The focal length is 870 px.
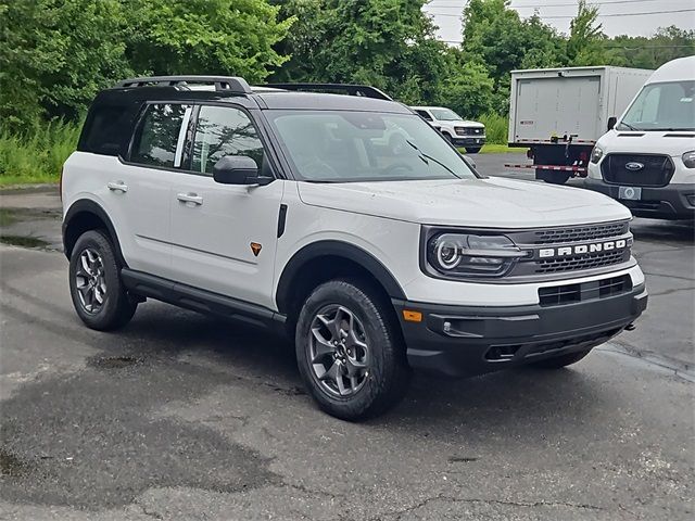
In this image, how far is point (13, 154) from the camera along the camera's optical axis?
19234 mm

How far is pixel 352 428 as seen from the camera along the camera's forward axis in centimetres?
473

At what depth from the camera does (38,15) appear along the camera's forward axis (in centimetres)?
1908

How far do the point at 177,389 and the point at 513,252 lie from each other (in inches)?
89.9

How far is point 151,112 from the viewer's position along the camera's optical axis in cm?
647

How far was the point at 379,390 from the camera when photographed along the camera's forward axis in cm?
462

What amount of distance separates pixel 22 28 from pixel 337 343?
1701 centimetres

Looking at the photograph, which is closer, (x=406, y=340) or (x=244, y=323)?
(x=406, y=340)

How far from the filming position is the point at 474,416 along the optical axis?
16.4 ft

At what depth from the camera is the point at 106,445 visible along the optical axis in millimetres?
4445

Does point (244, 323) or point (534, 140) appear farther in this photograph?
point (534, 140)

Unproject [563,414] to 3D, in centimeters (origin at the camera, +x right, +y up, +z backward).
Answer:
(126, -90, -506)

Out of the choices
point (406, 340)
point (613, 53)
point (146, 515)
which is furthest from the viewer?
point (613, 53)

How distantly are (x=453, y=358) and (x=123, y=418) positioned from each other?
6.16ft

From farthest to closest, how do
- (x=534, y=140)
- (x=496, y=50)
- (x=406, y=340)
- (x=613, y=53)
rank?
(x=613, y=53)
(x=496, y=50)
(x=534, y=140)
(x=406, y=340)

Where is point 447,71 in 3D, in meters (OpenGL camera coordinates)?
(4.61, 8.69, -39.84)

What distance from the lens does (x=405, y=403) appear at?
5156mm

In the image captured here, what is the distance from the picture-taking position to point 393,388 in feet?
15.2

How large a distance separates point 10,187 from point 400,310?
15.6 meters

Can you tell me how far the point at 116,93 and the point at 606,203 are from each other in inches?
155

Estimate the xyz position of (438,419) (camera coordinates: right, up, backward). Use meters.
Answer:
(0.51, -0.90, -4.92)

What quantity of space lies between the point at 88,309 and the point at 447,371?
3.46 m

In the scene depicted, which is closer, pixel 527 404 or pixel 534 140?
pixel 527 404
